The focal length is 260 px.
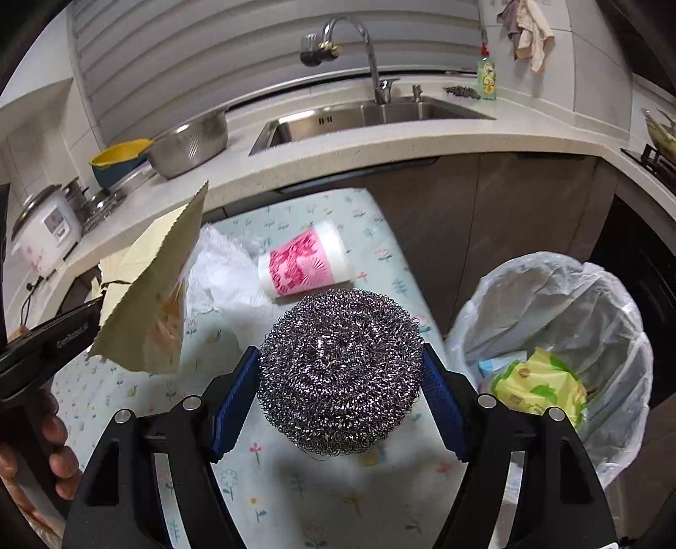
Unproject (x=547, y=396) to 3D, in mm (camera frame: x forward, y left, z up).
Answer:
(232, -264, -143)

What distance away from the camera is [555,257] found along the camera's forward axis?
0.22 m

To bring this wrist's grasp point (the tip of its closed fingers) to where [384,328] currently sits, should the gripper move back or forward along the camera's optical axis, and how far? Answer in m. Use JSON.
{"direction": "back", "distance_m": 0.023}

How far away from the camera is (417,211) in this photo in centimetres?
50.3

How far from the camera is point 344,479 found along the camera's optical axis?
14.2 cm

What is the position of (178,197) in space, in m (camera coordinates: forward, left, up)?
(0.401, 0.300, 0.160)

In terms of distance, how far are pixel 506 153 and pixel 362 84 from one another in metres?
0.60

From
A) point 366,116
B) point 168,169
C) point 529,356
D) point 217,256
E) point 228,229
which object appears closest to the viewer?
point 217,256

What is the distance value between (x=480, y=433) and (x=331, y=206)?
36.2 centimetres

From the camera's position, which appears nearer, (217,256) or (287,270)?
(287,270)

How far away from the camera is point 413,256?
0.59 meters

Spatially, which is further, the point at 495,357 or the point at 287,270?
the point at 495,357

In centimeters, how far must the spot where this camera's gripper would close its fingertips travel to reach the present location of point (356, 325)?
3.0

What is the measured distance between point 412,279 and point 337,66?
2.984 feet

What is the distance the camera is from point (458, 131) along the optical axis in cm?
38.4

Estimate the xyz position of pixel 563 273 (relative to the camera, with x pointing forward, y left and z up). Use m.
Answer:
(0.213, -0.249, 0.011)

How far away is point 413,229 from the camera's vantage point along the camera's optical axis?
0.53 m

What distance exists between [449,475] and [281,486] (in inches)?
4.60

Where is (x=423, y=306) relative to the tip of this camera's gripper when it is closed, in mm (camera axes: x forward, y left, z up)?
(105, -77, 15)

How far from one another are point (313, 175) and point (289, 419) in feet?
1.28

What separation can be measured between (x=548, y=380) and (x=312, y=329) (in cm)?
34.2

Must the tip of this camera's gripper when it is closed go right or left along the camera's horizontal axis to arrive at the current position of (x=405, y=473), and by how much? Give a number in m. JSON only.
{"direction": "right", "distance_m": 0.043}

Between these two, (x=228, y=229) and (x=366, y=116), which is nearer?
(x=228, y=229)

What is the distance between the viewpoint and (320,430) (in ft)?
0.28

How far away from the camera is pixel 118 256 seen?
296 millimetres

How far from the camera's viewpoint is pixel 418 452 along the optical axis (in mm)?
146

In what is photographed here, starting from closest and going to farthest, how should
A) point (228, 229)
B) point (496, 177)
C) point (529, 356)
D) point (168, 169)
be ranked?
point (529, 356) < point (228, 229) < point (496, 177) < point (168, 169)
